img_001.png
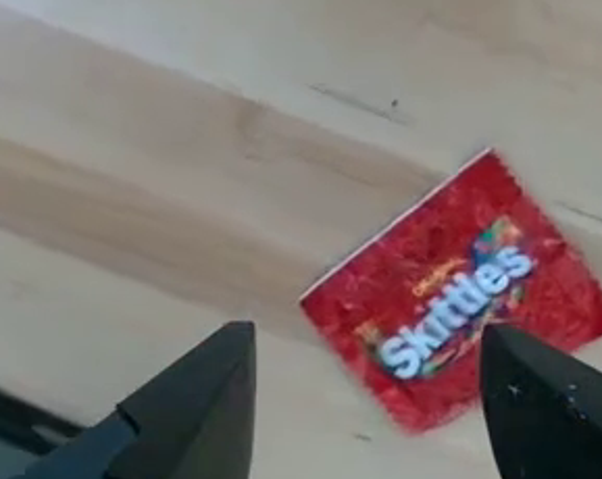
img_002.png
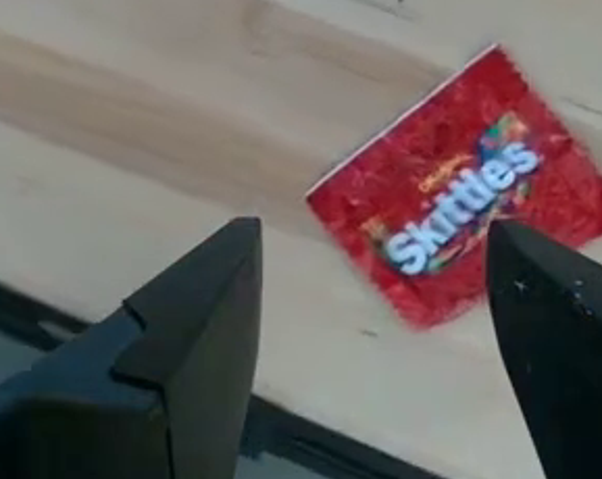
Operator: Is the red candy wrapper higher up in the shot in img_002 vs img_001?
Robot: Yes
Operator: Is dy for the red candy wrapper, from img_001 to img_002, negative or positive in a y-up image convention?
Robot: Positive
